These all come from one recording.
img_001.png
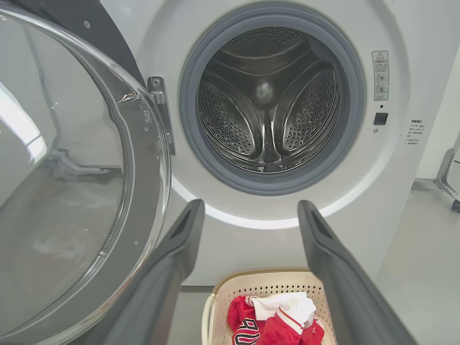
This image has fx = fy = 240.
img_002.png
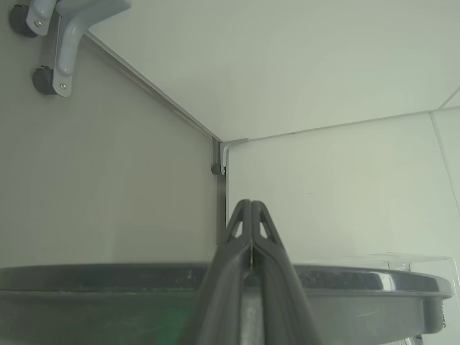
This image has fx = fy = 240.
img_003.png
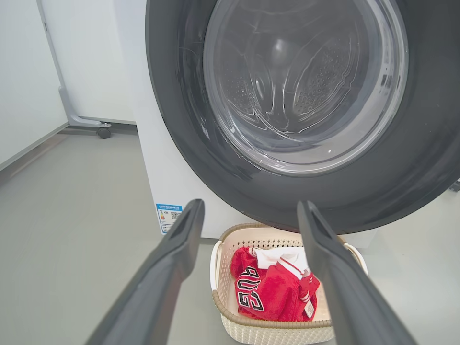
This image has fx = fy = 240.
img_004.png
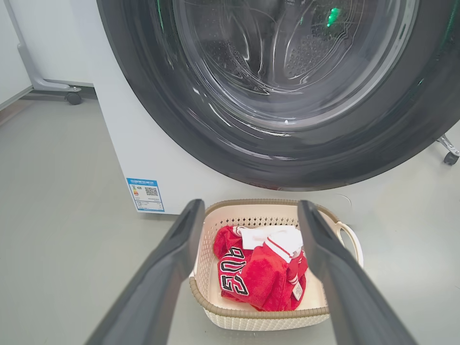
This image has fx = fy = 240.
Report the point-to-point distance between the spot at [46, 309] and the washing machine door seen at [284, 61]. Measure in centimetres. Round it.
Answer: 61 cm
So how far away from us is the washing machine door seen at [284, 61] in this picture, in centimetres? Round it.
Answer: 37 cm
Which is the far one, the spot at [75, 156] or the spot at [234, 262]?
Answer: the spot at [75, 156]
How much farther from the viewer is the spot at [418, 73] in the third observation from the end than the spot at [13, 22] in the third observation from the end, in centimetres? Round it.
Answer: 14 cm
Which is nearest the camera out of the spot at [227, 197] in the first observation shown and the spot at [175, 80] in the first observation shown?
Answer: the spot at [175, 80] in the first observation shown
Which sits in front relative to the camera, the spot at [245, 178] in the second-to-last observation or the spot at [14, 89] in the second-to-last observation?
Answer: the spot at [245, 178] in the second-to-last observation
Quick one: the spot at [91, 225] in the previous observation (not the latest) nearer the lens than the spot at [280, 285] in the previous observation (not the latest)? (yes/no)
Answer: no
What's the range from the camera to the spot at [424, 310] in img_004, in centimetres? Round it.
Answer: 45 cm
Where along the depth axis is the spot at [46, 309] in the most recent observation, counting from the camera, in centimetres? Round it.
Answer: 46 cm
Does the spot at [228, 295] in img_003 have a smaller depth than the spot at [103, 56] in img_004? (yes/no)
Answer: no
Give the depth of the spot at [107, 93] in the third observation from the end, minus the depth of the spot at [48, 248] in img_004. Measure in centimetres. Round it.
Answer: 20 cm
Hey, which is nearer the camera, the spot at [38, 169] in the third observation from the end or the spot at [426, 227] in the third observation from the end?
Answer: the spot at [38, 169] in the third observation from the end
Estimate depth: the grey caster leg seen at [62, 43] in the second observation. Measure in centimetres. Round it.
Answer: 55 cm
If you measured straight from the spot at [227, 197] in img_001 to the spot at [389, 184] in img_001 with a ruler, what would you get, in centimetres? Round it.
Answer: 32 cm
